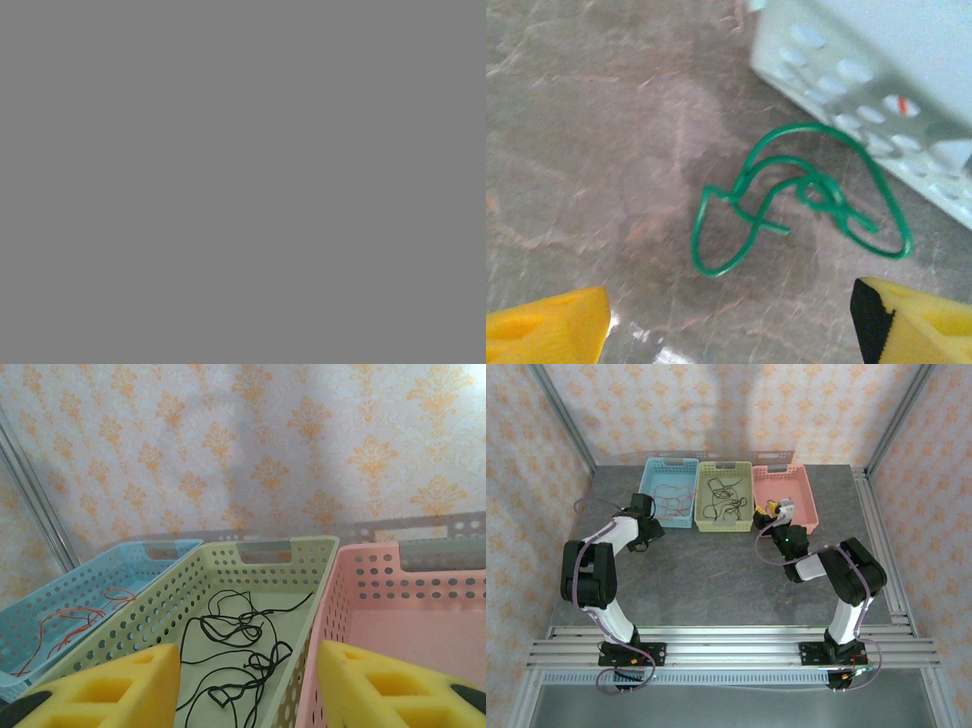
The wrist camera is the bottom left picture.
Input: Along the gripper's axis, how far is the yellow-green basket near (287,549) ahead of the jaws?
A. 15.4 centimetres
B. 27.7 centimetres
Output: B
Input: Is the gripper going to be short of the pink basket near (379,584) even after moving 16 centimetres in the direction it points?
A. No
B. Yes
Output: B
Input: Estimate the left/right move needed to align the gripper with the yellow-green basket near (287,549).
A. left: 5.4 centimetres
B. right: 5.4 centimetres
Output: B
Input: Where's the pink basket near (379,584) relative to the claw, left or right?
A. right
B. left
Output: A
